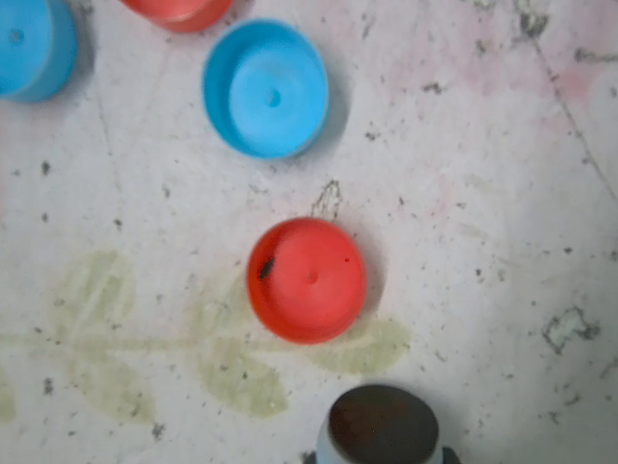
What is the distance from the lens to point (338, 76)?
91 millimetres

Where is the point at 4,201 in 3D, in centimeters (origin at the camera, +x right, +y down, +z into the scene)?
(-7.0, -0.6, 10.7)

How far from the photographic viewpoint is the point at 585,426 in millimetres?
87

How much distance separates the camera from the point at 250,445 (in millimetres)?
102

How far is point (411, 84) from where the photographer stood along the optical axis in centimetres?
8.8

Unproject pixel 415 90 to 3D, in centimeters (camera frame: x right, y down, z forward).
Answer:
(2.4, -3.0, 8.8)

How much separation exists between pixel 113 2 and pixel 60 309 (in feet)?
0.22

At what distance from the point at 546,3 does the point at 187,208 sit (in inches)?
3.60

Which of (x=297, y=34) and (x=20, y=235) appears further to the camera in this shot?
(x=20, y=235)

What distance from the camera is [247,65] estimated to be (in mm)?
92

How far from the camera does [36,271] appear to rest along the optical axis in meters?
0.11

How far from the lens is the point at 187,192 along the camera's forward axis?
0.10 meters

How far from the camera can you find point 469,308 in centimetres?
9.0

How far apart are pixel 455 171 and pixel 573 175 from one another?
0.03 metres

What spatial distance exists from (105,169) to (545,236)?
0.10m

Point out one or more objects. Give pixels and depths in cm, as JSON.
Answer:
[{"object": "blue cap", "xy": [267, 88], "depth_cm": 9.2}, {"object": "red cap", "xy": [307, 280], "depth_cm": 9.4}]
